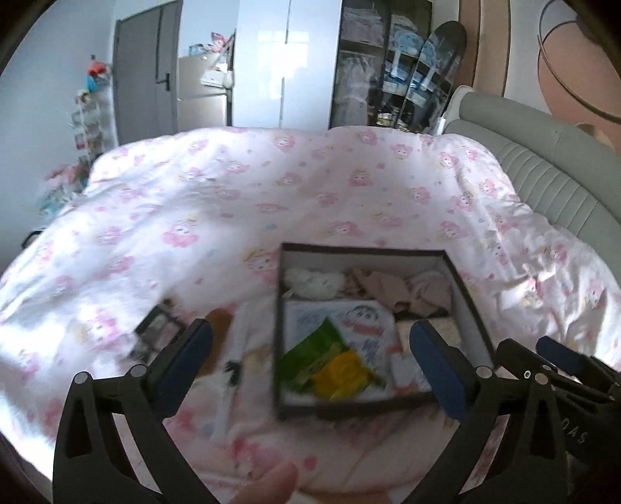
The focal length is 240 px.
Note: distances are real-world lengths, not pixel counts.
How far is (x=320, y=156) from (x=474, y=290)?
2.178ft

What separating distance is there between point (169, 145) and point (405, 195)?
36.91 inches

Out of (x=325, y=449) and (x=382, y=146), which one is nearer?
(x=325, y=449)

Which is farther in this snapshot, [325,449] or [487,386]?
[325,449]

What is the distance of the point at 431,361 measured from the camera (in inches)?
3.24

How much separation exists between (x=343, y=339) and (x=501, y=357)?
9.63 inches

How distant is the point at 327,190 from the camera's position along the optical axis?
2.350 ft

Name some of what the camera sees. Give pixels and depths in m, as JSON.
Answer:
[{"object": "green-yellow packet", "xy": [330, 361], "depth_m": 0.269}, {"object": "white fluffy toy", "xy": [314, 281], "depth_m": 0.377}, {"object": "brown comb", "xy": [217, 330], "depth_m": 0.349}]

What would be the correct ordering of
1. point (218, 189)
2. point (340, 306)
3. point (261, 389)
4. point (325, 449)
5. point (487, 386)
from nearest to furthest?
point (487, 386) < point (325, 449) < point (261, 389) < point (340, 306) < point (218, 189)

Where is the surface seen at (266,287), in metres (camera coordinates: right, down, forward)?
(-0.077, 0.058, 0.422)

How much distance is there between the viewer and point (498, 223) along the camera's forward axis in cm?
54.0

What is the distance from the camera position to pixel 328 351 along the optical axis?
285 millimetres

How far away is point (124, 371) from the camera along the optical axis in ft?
0.852

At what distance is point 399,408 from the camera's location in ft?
0.807

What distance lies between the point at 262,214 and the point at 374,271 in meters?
0.327

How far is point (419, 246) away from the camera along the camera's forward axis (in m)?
0.556

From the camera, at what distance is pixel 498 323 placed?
1.193 feet

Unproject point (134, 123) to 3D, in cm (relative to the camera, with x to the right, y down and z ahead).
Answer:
(-173.4, -130.4, 161.9)
